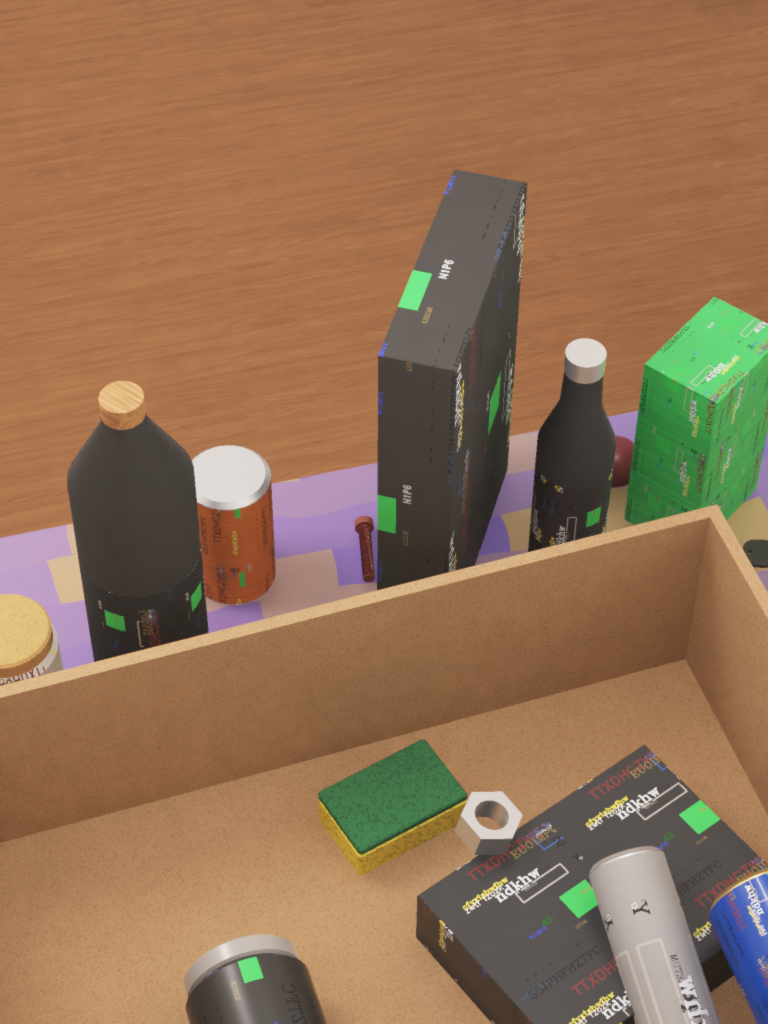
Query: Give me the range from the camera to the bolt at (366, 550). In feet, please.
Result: 5.8 ft or so.
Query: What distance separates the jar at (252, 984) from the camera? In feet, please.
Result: It's about 4.7 ft away.
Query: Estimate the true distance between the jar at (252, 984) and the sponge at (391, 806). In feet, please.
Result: Approximately 0.7 ft.
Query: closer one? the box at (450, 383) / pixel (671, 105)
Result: Going with the box at (450, 383).
